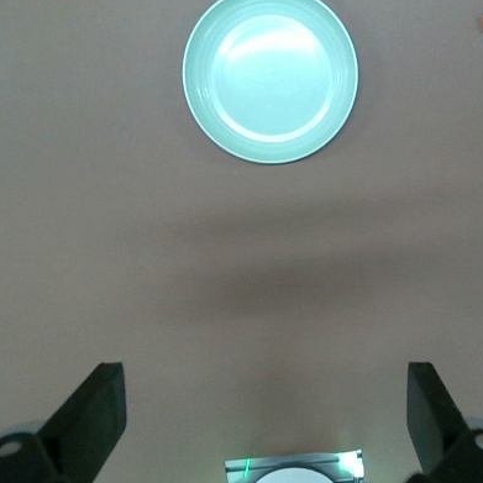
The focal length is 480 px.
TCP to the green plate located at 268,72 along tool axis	0.407 meters.
